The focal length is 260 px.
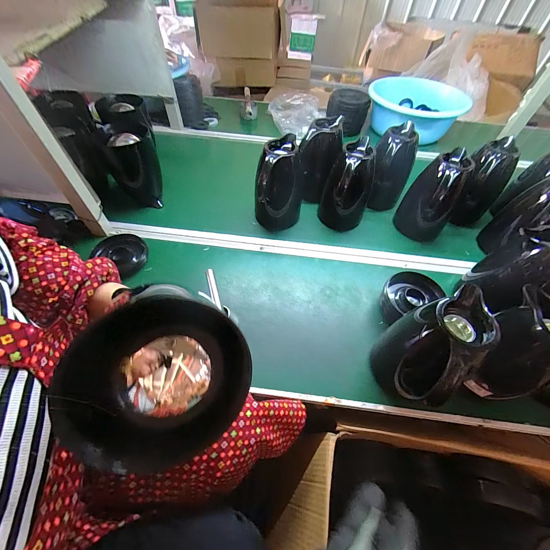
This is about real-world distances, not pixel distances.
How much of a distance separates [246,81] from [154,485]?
1.836 meters

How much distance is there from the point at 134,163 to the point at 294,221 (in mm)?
434

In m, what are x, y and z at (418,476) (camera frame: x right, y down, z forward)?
(0.306, 0.429, 0.546)

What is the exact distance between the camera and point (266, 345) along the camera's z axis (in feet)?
1.713

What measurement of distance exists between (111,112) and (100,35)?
0.873ft

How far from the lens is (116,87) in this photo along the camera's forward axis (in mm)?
873

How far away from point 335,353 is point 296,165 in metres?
0.506

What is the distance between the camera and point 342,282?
61.0 cm

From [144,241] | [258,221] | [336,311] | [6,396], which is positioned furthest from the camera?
[258,221]

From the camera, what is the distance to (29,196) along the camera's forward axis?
0.645 metres

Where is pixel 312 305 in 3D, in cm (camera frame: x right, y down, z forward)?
(8.4, 6.8, 57.0)

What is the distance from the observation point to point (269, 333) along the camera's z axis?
1.754 feet

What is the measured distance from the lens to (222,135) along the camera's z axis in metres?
0.968

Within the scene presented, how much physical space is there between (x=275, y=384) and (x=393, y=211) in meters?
0.605

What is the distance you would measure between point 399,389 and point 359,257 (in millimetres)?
323

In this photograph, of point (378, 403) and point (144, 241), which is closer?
point (378, 403)

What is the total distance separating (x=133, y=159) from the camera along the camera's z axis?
0.627 meters

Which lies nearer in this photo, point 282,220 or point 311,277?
point 311,277

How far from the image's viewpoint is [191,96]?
0.959 m

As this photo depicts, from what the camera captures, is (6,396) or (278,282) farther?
(278,282)

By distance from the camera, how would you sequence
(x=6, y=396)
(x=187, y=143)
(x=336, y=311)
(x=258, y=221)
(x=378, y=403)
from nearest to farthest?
(x=6, y=396) → (x=378, y=403) → (x=336, y=311) → (x=258, y=221) → (x=187, y=143)

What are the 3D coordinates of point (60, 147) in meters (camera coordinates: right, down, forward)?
(-0.423, -0.251, 0.505)

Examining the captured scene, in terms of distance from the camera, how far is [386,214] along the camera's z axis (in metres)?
0.766
